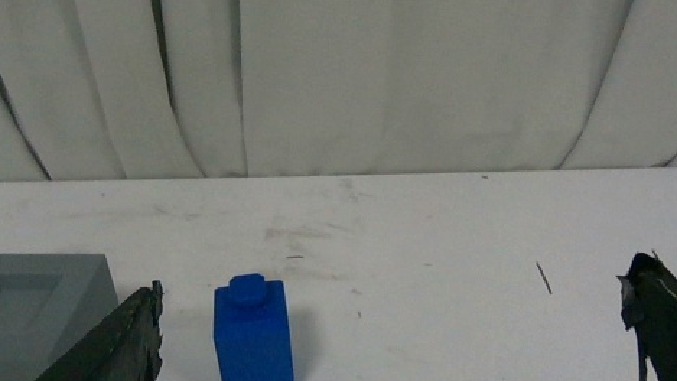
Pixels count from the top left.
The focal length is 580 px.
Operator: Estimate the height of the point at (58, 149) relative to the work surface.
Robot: ~1.9 inches.
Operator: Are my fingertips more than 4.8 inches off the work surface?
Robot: Yes.
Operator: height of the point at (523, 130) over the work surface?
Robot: ~2.3 inches.
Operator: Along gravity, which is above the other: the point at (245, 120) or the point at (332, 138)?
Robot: The point at (245, 120).
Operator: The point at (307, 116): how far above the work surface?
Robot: ~3.2 inches.
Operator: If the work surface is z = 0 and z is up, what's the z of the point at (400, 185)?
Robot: ~0.0 inches.
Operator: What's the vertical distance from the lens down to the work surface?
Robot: ~12.9 inches.
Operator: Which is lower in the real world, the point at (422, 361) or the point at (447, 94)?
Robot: The point at (422, 361).
